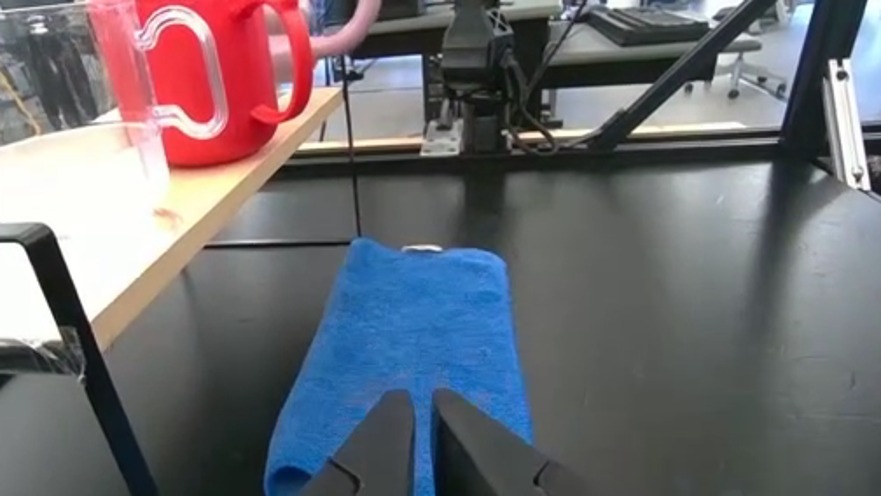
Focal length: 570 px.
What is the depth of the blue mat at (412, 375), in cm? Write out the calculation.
Actual size: about 14.3 cm
Endpoints: (300, 373), (525, 378)
Apparent size = sqrt((525 - 300)^2 + (378 - 373)^2) = 225 px
Depth = focal length * actual size / apparent size = 570 * 14.3 / 225 = 36.2 cm
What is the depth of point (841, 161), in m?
0.598
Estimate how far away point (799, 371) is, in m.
0.335
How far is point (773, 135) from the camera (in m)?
0.708
